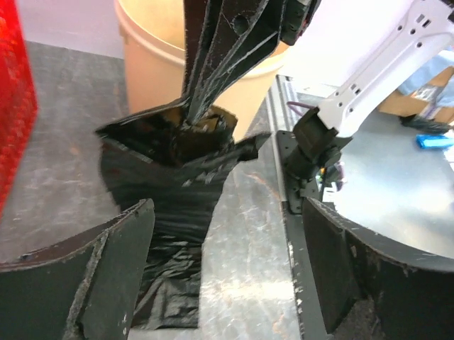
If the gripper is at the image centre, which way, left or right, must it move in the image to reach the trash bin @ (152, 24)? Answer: Left.
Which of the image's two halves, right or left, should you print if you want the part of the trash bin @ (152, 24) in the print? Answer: Left.
